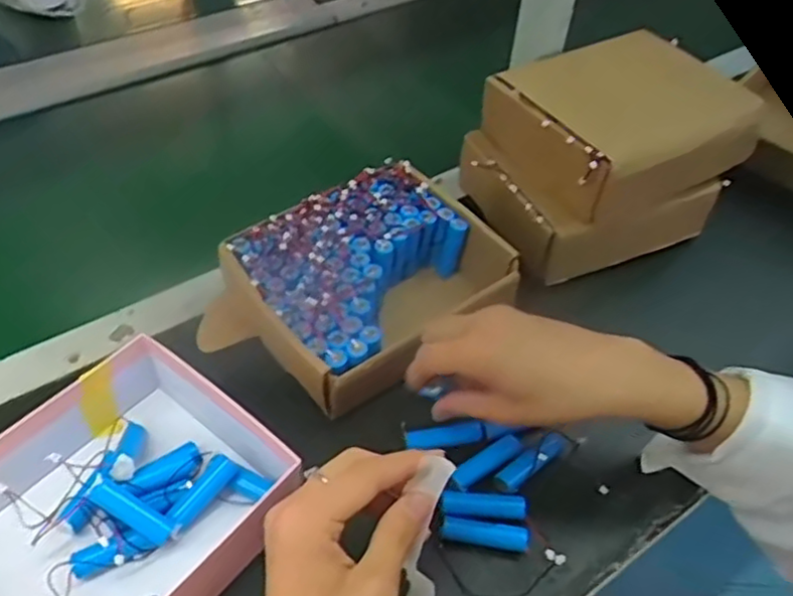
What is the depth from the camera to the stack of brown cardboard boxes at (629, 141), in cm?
54.9
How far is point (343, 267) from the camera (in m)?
0.466
